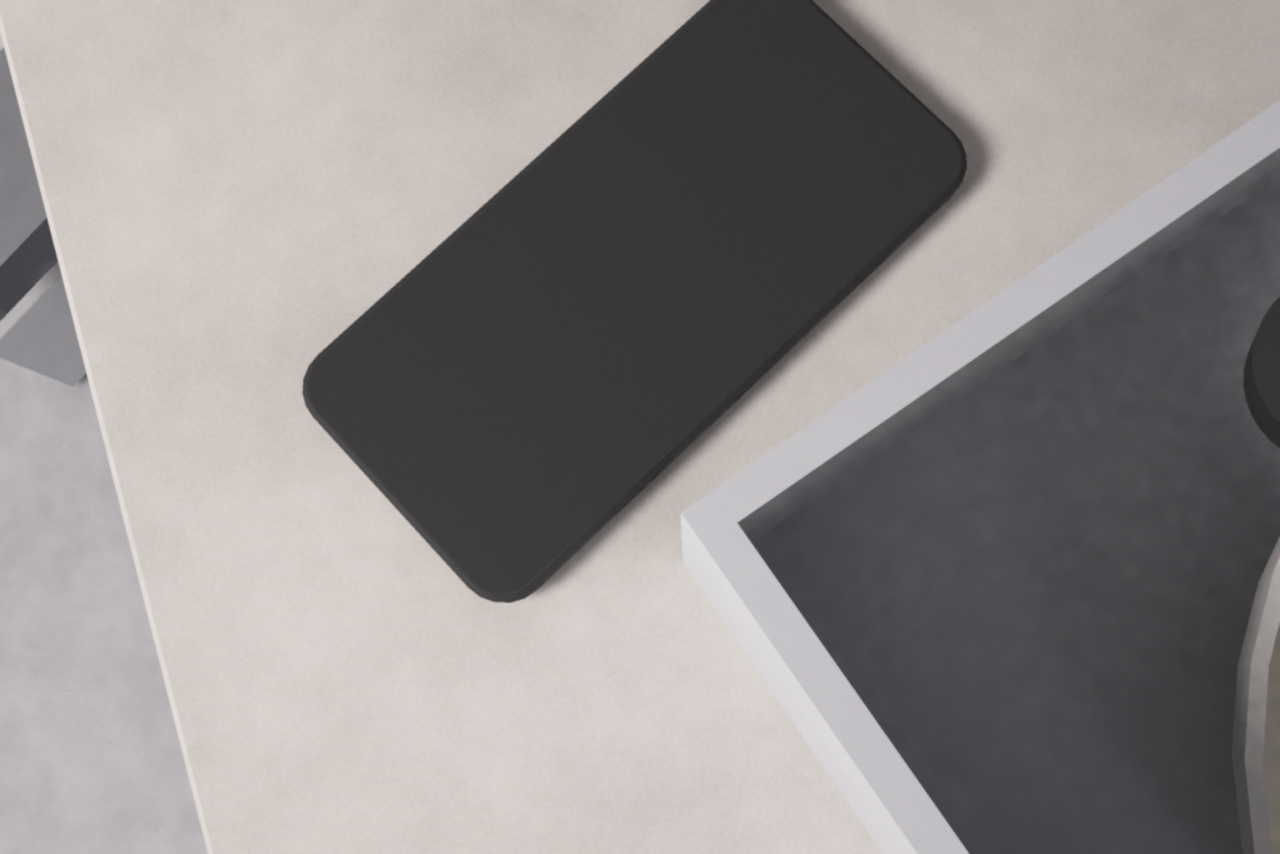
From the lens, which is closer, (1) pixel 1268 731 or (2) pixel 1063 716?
(1) pixel 1268 731

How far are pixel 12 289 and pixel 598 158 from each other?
1147mm

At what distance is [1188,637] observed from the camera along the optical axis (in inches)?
10.62

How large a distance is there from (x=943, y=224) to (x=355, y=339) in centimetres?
14.4

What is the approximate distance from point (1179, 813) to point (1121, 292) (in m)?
0.118

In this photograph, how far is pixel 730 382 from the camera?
0.278 m

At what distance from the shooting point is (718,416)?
0.280 metres

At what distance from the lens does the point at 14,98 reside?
0.789m

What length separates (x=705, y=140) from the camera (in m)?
0.288

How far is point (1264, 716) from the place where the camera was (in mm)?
203

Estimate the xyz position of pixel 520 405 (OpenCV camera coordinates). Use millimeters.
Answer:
(-28, -5, 279)

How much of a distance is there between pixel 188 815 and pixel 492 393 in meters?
1.037

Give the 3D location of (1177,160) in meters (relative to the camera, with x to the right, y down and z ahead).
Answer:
(0.131, -0.065, 0.292)

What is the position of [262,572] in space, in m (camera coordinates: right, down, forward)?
(-0.089, 0.034, 0.283)

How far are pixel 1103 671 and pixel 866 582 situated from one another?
0.056 meters

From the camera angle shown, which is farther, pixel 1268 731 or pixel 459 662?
pixel 459 662

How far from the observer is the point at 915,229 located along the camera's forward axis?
0.937ft

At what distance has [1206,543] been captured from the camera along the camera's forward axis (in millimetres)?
273

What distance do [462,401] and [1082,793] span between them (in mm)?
165

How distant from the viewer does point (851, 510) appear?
27.7cm
